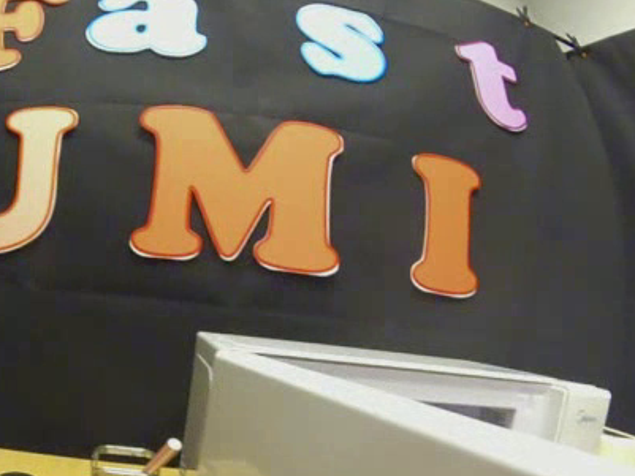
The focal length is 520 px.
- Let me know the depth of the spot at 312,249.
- Around 91.8 cm.
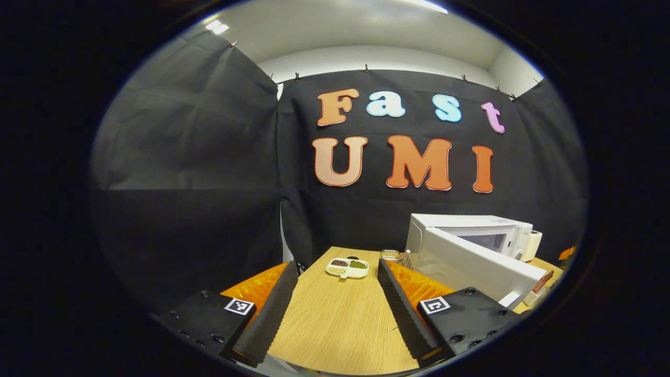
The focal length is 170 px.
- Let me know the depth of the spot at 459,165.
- Around 73.5 cm.
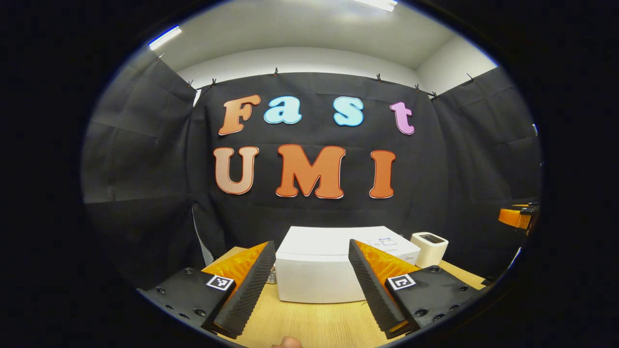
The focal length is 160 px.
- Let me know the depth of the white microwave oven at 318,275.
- Around 32.5 cm.
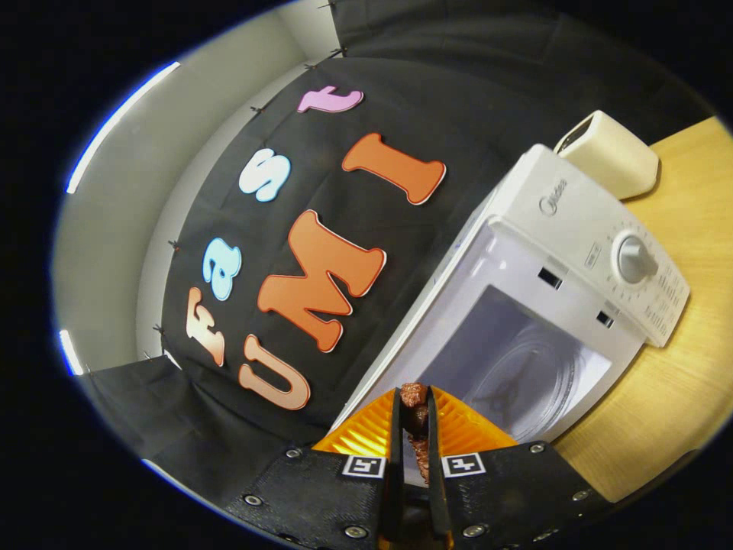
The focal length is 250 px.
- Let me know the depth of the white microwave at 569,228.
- Around 11.4 cm.
